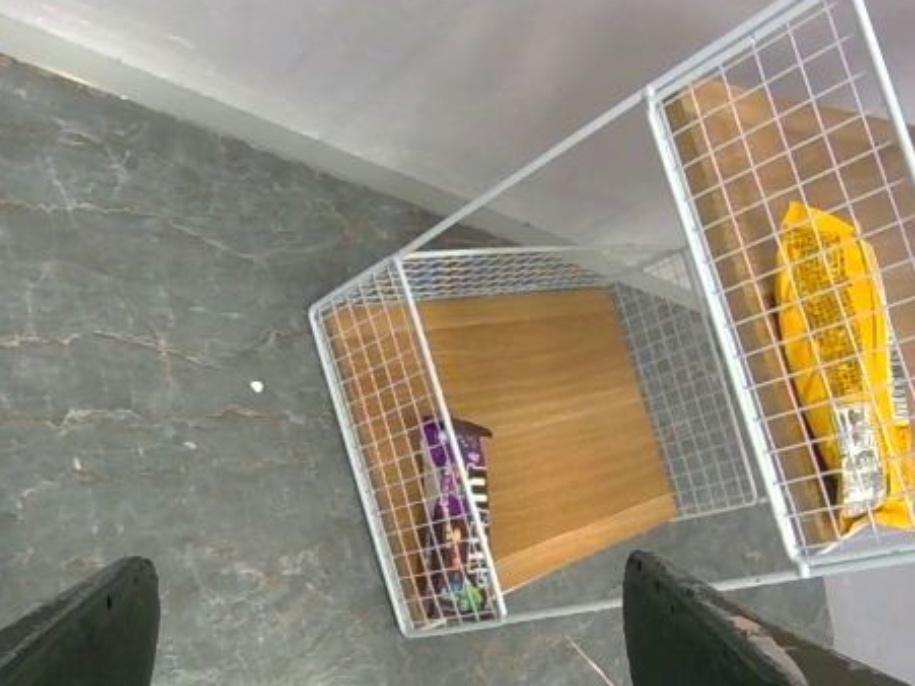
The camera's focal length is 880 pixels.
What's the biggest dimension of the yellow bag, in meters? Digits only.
0.119
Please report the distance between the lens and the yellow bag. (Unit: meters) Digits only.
0.325
